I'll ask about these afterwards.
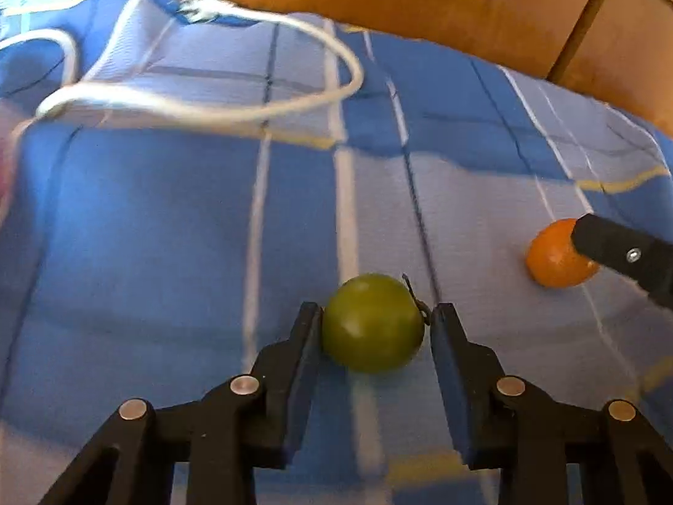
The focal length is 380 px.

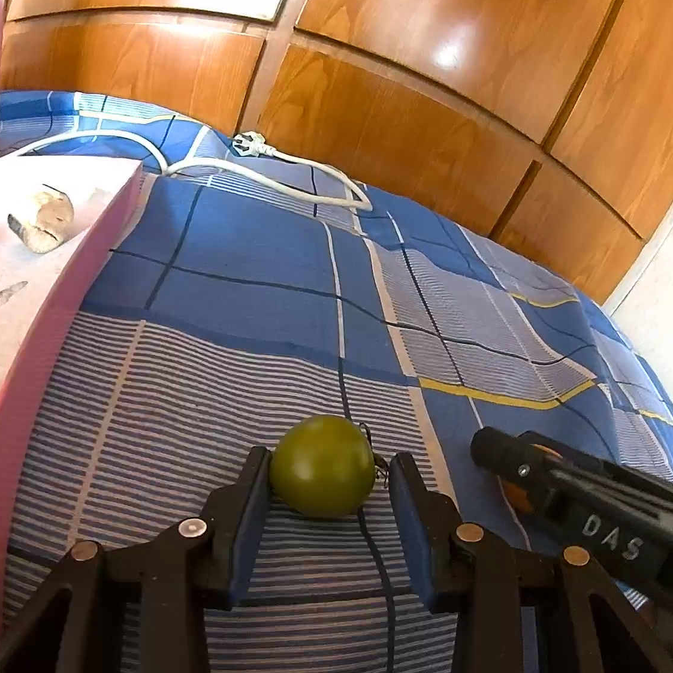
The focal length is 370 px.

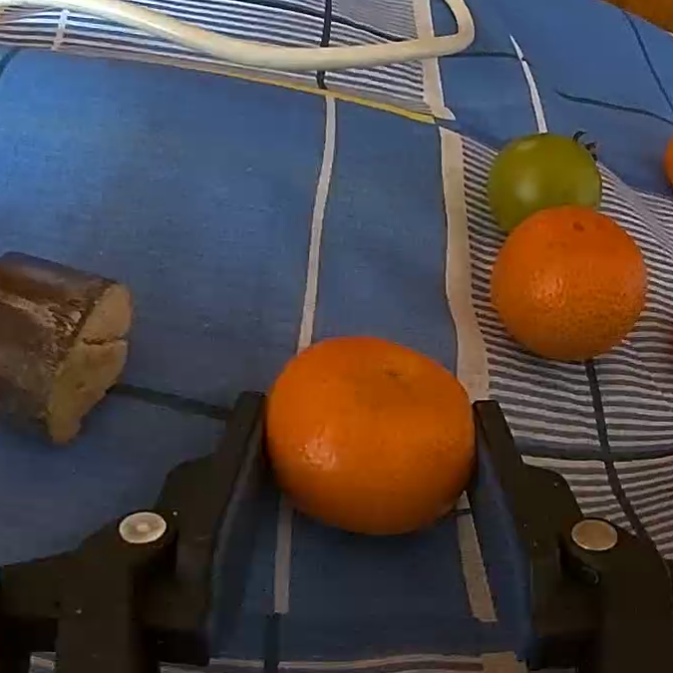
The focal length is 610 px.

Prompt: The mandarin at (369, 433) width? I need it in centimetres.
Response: 3.7 cm

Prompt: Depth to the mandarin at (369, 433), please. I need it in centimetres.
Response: 9.8 cm

